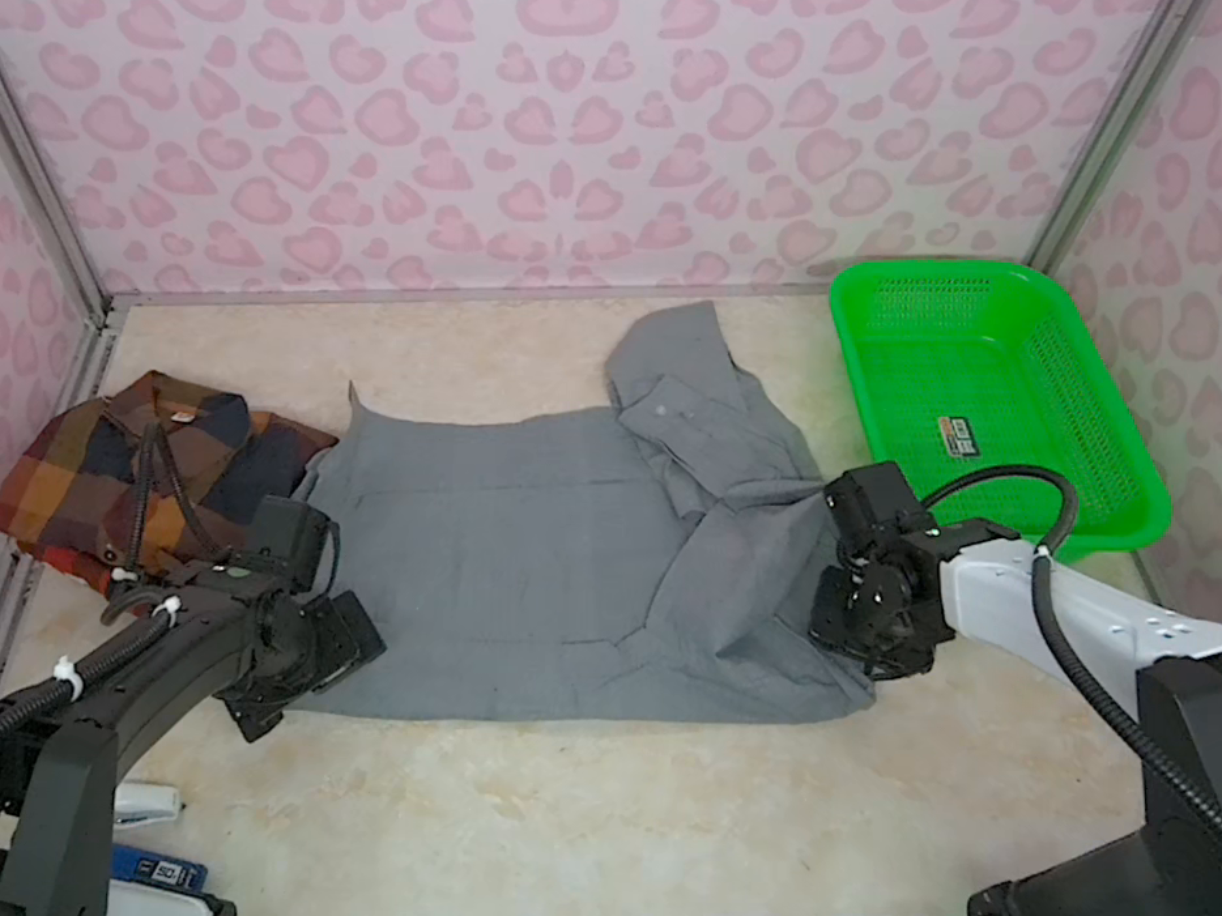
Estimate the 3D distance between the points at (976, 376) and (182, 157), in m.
0.955
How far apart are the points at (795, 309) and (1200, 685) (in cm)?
79.7
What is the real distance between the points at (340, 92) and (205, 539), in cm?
49.8
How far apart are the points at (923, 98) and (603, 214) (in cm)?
37.0
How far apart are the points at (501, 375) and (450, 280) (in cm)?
16.6
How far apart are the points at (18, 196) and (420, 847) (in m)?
0.807
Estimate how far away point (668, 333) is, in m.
1.181
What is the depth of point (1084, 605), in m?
0.554
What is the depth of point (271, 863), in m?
0.815
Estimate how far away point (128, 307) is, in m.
1.237
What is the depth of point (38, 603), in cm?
98.2
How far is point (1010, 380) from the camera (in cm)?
114.3
